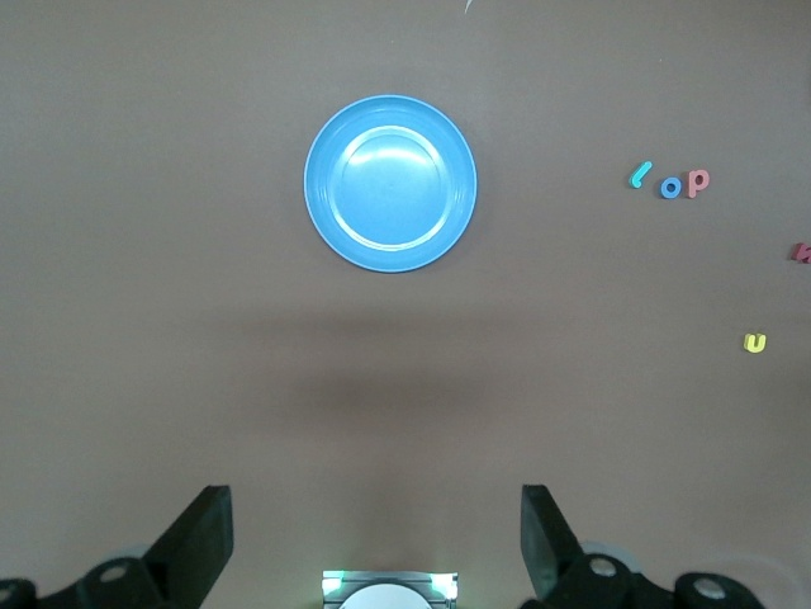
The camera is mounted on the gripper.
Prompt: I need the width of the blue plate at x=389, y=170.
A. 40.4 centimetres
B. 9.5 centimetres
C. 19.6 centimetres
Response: C

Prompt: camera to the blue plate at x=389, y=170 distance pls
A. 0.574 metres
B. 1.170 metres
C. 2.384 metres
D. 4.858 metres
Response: A

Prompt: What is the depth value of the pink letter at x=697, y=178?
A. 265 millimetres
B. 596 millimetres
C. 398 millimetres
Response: B

